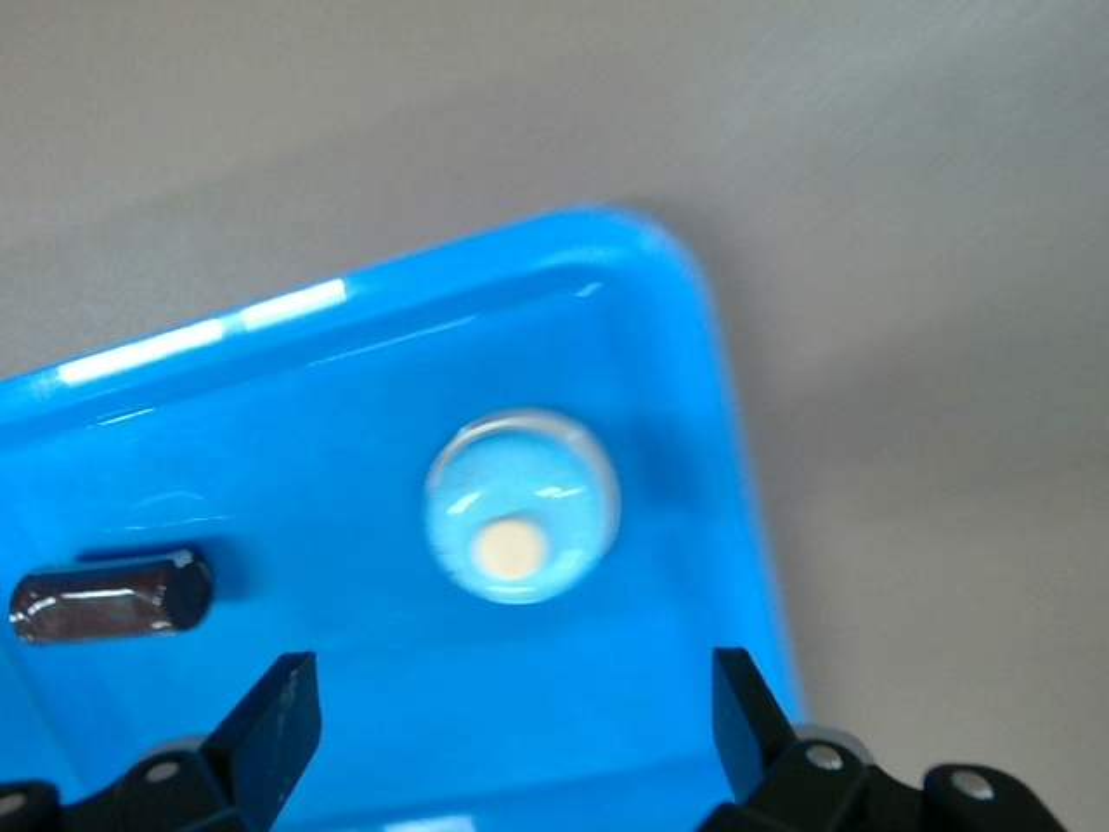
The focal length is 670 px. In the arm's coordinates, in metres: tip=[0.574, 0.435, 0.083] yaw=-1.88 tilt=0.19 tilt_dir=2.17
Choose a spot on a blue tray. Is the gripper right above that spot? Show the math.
Blue tray: at (364, 364)
Going straight down, the gripper lands at: (538, 574)
Gap right in the image ≈ -0.066 m
Gap up in the image ≈ 0.058 m
Image right, in the arm's axes = (cos(yaw), sin(yaw)) = (cos(-1.88), sin(-1.88)) = (-0.304, -0.953)
Image up, in the arm's axes = (-sin(yaw), cos(yaw)) = (0.953, -0.304)
Move = gap right × image right + gap up × image up = -0.066 × (-0.304, -0.953) + 0.058 × (0.953, -0.304) = (0.075, 0.045) m
Goal = tip + move = (0.574, 0.435) + (0.075, 0.045) = (0.649, 0.480) m
Distance to move = √(0.075² + 0.045²) = 0.087 m
Lined up (within 0.02 m)? 0.087 ≥ 0.02, so no
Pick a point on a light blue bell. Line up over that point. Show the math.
Light blue bell: at (520, 508)
Going straight down, the gripper lands at: (538, 574)
Gap right in the image ≈ -0.005 m
Gap up in the image ≈ 0.020 m
Image right, in the arm's axes = (cos(yaw), sin(yaw)) = (cos(-1.88), sin(-1.88)) = (-0.304, -0.953)
Image up, in the arm's axes = (-sin(yaw), cos(yaw)) = (0.953, -0.304)
Move = gap right × image right + gap up × image up = -0.005 × (-0.304, -0.953) + 0.020 × (0.953, -0.304) = (0.021, -0.001) m
Goal = tip + move = (0.574, 0.435) + (0.021, -0.001) = (0.595, 0.434) m
Distance to move = √(0.021² + (-0.001)²) = 0.021 m
Lined up before moving (within 0.02 m)? 0.021 ≥ 0.02, so no
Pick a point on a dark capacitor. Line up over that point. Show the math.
Dark capacitor: at (113, 597)
Going straight down, the gripper lands at: (538, 574)
Gap right in the image ≈ -0.157 m
Gap up in the image ≈ -0.024 m
Image right, in the arm's axes = (cos(yaw), sin(yaw)) = (cos(-1.88), sin(-1.88)) = (-0.304, -0.953)
Image up, in the arm's axes = (-sin(yaw), cos(yaw)) = (0.953, -0.304)
Move = gap right × image right + gap up × image up = -0.157 × (-0.304, -0.953) + (-0.024) × (0.953, -0.304) = (0.025, 0.157) m
Goal = tip + move = (0.574, 0.435) + (0.025, 0.157) = (0.599, 0.592) m
Distance to move = √(0.025² + 0.157²) = 0.159 m
Lined up before moving (within 0.02 m)? 0.159 ≥ 0.02, so no
